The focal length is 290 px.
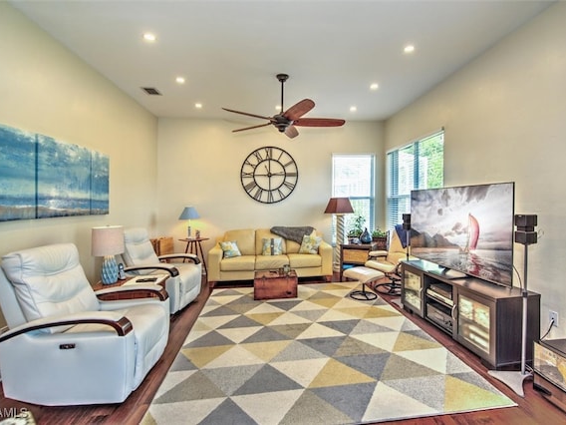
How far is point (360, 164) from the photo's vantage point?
6100mm

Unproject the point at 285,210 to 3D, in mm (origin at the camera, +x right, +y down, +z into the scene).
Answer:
(47, -49, 5885)

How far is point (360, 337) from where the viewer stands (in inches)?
116

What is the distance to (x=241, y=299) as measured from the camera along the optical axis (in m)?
4.16

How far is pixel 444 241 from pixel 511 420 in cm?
173

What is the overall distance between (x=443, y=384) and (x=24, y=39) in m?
4.49

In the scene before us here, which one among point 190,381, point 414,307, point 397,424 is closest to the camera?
point 397,424

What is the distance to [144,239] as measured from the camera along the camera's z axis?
4.19 meters

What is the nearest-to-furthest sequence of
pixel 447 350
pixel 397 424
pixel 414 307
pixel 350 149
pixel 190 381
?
pixel 397 424, pixel 190 381, pixel 447 350, pixel 414 307, pixel 350 149

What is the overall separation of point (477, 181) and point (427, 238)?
0.87m

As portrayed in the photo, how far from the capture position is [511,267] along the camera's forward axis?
2.45 m

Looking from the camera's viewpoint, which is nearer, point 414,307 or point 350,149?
point 414,307

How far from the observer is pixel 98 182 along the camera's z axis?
11.9 feet

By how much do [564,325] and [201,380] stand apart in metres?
2.98

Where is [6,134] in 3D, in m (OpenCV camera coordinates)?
(-2.24, -0.63, 2.31)

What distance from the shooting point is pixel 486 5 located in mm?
2441

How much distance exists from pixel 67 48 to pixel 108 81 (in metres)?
0.82

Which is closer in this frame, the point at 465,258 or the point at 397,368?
the point at 397,368

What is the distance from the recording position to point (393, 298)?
4.18 metres

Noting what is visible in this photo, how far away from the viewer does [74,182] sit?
316cm

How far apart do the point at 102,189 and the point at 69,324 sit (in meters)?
2.34

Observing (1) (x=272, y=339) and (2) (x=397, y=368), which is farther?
(1) (x=272, y=339)

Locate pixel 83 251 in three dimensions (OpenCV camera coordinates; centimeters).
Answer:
(-234, 46, 336)
